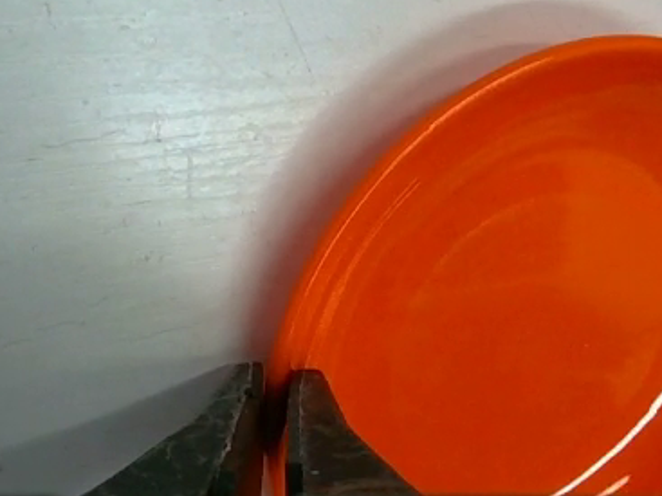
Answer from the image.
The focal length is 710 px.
How far back from the lens is the spot at pixel (585, 325) in millimeters? No need to be exact. Don't use digits. One hundred ninety-four millimetres.
Looking at this photo, what's the depth of the red-orange plate @ (552, 280) in millimeters? No need to be exact. Don't use digits. One hundred eighty-two millimetres.
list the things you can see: orange plate, dark gripper fingers, pale scratched surface
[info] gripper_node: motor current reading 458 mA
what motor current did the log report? the log reported a motor current of 458 mA.
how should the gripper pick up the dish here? pinch it gently but firmly by the rim and keep it level as you lift.
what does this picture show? a gripper's dark fingers are at the rim of a shiny orange plate on a pale, scuffed surface.
how far away is the spot at pixel (100, 188) from the spot at pixel (305, 213)
(Unit: millimeters) No need to be exact. Don't use digits. Forty-one millimetres.
